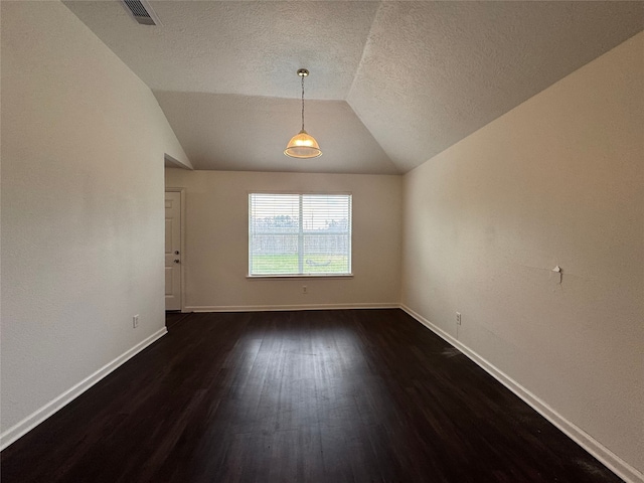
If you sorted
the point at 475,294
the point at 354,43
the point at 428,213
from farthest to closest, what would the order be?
the point at 428,213, the point at 475,294, the point at 354,43

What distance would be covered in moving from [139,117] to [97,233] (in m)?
1.45

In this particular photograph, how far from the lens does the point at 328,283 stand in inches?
190

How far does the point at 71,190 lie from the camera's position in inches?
83.7

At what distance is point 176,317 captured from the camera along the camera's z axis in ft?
14.1

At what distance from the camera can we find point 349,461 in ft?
5.08

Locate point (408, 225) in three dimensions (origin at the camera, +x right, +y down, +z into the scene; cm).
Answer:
(151, -27, 466)

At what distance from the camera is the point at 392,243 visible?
16.1ft

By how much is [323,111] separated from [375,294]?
3.17 metres

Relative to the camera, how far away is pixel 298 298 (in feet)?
15.6

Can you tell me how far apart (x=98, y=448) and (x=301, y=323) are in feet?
8.63

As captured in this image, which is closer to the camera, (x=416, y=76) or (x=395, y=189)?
(x=416, y=76)

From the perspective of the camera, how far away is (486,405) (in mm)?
2086

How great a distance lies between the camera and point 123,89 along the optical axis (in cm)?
269

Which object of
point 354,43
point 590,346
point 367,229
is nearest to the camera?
point 590,346

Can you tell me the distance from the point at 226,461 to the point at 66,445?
3.46 ft

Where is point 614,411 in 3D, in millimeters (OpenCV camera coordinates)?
(1695, 983, 1540)

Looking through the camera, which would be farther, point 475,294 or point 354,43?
point 475,294

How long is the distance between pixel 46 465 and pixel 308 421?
1522mm

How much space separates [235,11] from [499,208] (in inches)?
110

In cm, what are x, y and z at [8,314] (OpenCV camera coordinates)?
(-197, 46, 167)

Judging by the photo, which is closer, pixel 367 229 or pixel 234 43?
pixel 234 43

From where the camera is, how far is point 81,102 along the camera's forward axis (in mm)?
2191
